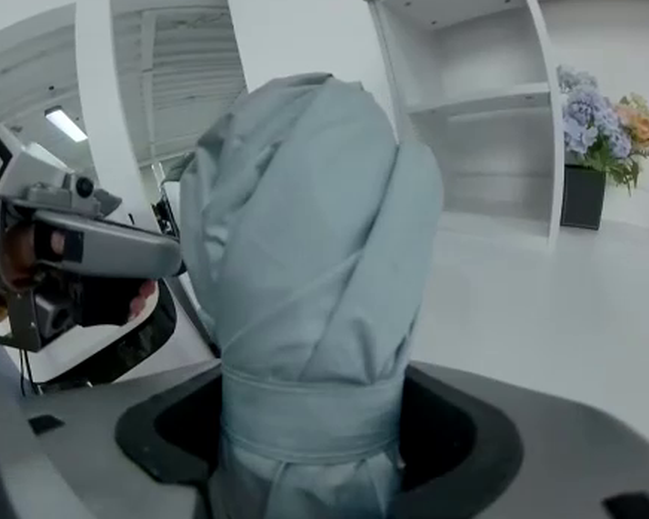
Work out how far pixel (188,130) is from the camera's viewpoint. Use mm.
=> 3618 millimetres, roughly.
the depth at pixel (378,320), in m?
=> Somewhere near 0.070 metres.
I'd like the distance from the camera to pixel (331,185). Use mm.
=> 69 millimetres or so.
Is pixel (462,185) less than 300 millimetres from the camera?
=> No
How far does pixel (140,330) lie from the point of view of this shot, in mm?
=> Approximately 496 millimetres.
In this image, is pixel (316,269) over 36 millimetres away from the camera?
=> Yes
